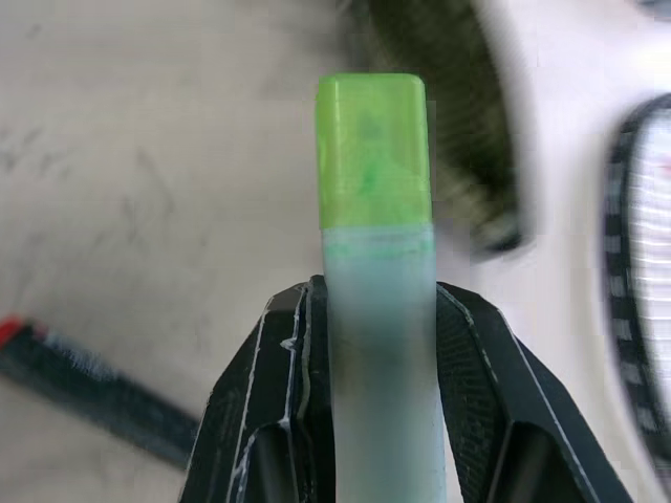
[request] What's the distance to the point at <141, 261> from the camera position?
a. 16 cm
b. 10 cm
[reply] a
[request] Ranking the point at <370, 331> and the point at <633, 115> by distance from the camera, which comes out farther?
a. the point at <633, 115>
b. the point at <370, 331>
[reply] a
[request] what depth is the point at <151, 263> at
a. 3 cm
b. 5 cm
c. 9 cm
d. 16 cm
[reply] d
[request] Camera-to-point at <60, 354> range?
a. 7 cm
b. 14 cm
c. 24 cm
[reply] b
[request] Answer this for the image: the point at <342, 171> closer to the camera than the point at <160, 149>?
a. Yes
b. No
[reply] a
[request] How far off is the point at <60, 354> from the point at <633, 115>?
a. 23 cm
b. 38 cm
[reply] b
[request] How far would I have to move to get from the point at <370, 331> to the point at <141, 261> in a straight line?
a. 17 cm
b. 11 cm
[reply] b
